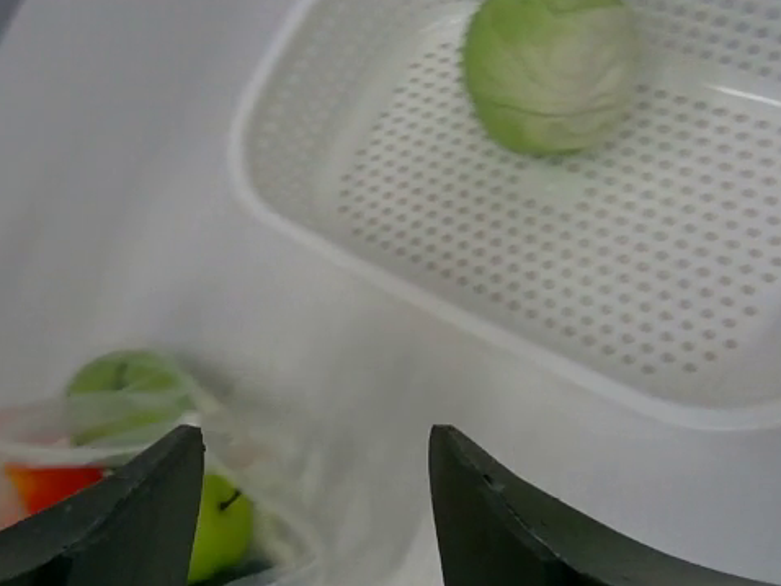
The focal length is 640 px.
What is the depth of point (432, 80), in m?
0.452
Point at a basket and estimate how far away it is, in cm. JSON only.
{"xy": [667, 266], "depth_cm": 36.6}
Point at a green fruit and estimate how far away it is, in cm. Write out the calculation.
Location: (221, 536)
Edges: (216, 573), (232, 483)
Apparent size = √((232 − 216)² + (573 − 483)²) = 91 px
Actual size ≈ 5.2 cm
Depth = focal length × actual size ÷ apparent size = 640 × 5.2 ÷ 91 = 36.6 cm
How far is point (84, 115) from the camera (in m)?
0.572
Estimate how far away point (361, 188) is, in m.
0.449
